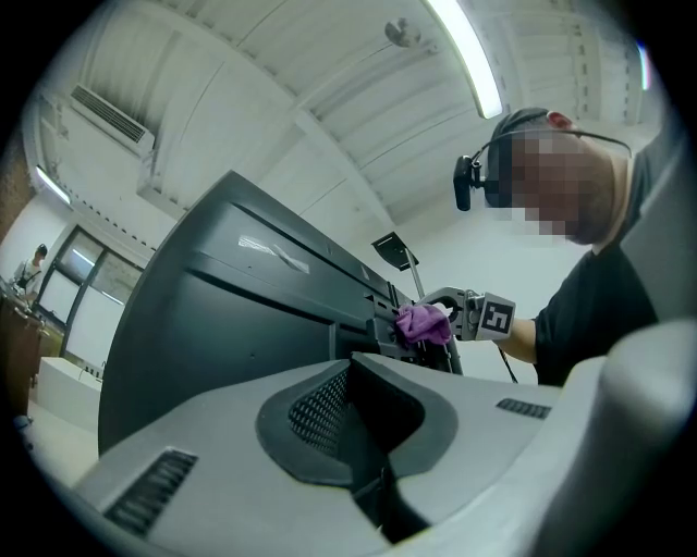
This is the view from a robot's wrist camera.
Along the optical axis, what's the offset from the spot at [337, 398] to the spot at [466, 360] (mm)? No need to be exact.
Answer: ~822 millimetres
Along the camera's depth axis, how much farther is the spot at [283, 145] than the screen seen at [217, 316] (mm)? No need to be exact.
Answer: ~984 millimetres
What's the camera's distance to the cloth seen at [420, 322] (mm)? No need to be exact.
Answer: ~283 millimetres
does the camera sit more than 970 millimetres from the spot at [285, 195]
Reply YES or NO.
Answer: YES
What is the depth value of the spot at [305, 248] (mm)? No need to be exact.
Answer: ~334 millimetres
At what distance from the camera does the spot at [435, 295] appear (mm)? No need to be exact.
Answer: ~327 millimetres
